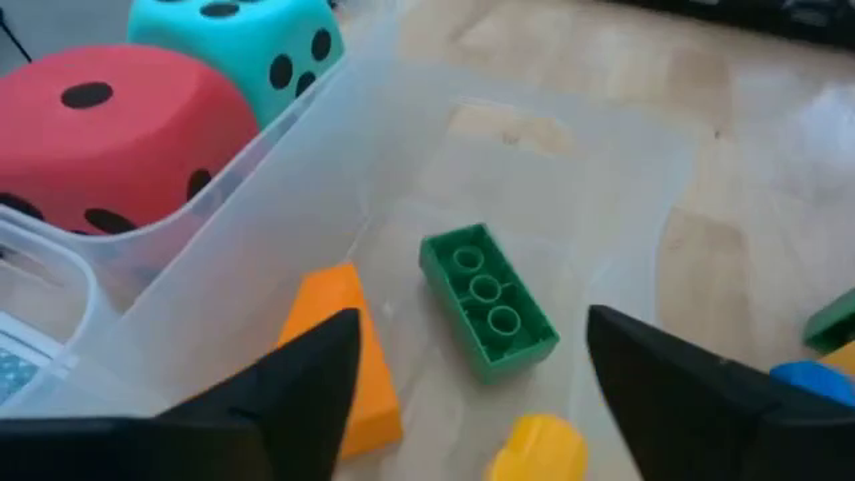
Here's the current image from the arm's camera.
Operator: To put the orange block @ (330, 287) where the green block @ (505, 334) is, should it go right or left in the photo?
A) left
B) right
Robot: B) right
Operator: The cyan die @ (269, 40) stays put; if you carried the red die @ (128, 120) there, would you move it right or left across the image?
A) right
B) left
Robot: A) right
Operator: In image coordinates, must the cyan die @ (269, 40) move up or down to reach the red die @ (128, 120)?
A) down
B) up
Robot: A) down
